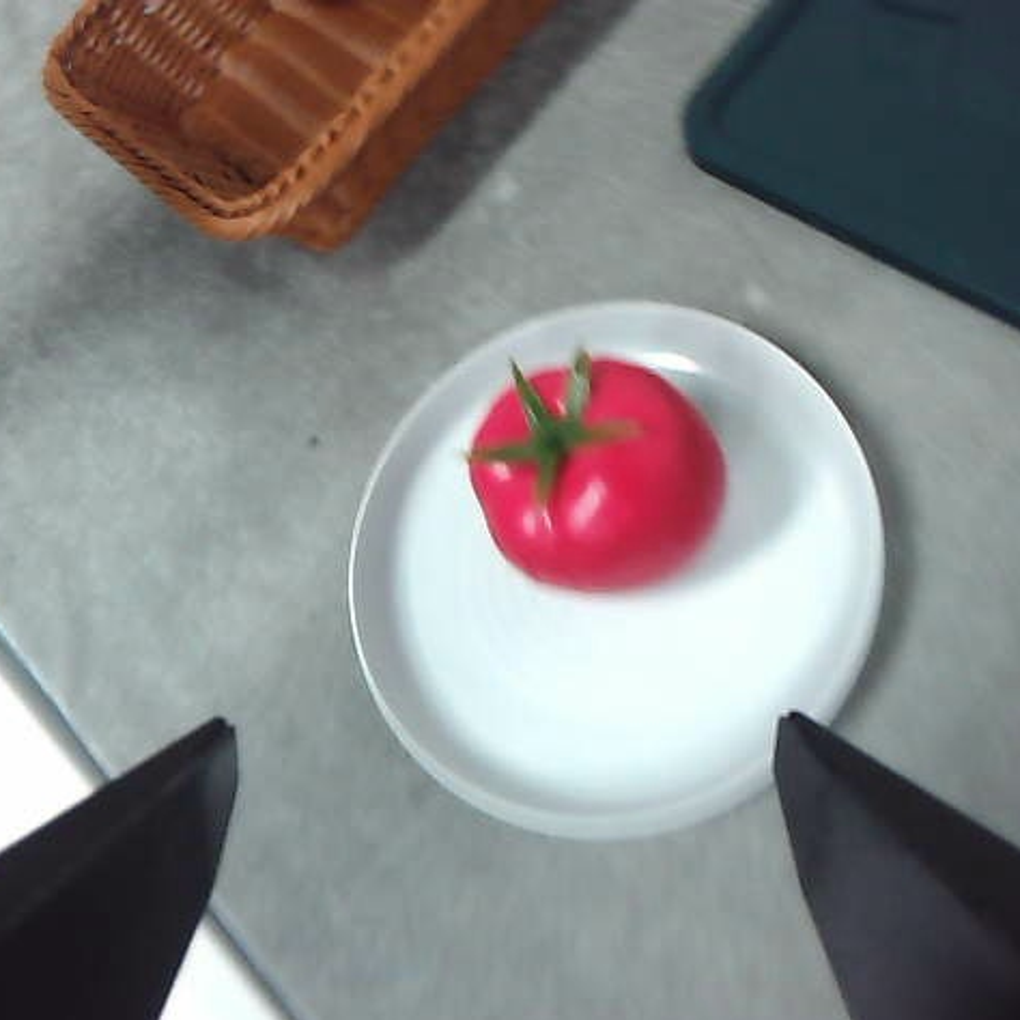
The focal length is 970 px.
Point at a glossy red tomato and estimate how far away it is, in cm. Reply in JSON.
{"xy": [597, 463], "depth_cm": 28.7}
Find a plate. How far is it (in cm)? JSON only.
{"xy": [582, 715], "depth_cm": 33.0}
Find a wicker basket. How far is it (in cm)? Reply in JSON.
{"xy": [270, 117], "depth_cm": 47.4}
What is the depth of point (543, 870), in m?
0.32
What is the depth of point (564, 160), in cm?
41.5
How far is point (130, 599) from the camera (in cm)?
41.4
